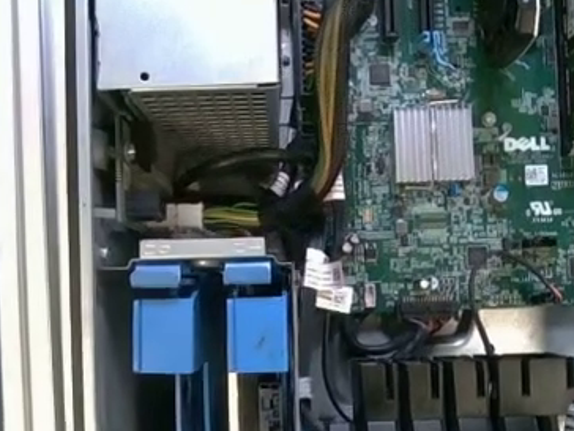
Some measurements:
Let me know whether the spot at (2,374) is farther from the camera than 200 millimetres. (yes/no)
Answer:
yes
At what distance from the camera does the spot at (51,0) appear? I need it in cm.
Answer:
Roughly 39.9 centimetres.
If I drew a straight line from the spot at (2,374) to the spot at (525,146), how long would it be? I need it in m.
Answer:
My estimate is 0.342 metres.
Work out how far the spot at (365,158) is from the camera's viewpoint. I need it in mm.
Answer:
The spot at (365,158) sits about 365 millimetres away.
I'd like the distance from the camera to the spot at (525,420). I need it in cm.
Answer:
Looks like 27.4 centimetres.
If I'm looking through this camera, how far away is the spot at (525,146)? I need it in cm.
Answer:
The camera is 36.7 centimetres from the spot at (525,146).
